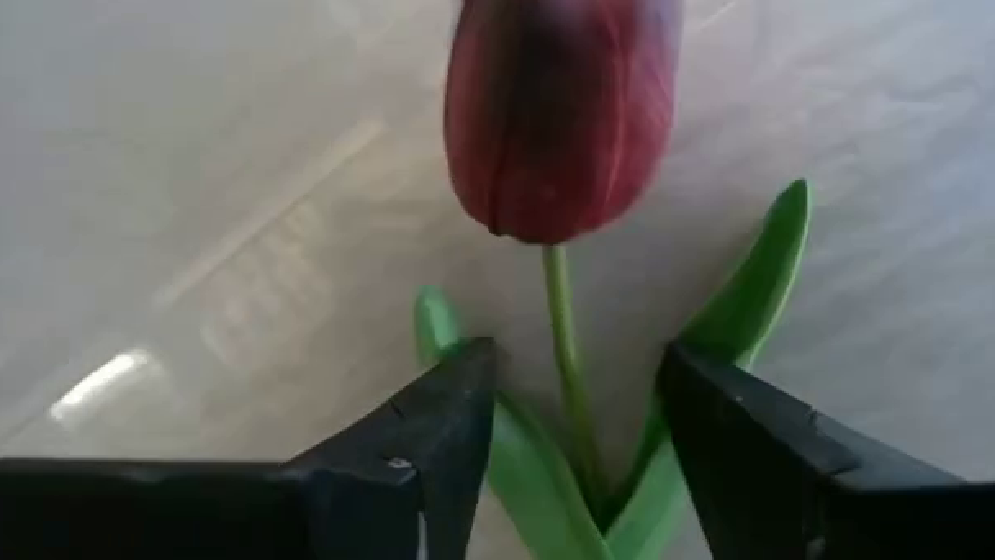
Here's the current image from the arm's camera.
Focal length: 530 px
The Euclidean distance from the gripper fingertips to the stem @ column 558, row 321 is 1.1 centimetres.
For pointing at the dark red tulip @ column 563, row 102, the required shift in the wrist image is up.
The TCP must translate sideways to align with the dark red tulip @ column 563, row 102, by 0.3 centimetres left.
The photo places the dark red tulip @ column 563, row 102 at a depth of 8.5 centimetres.
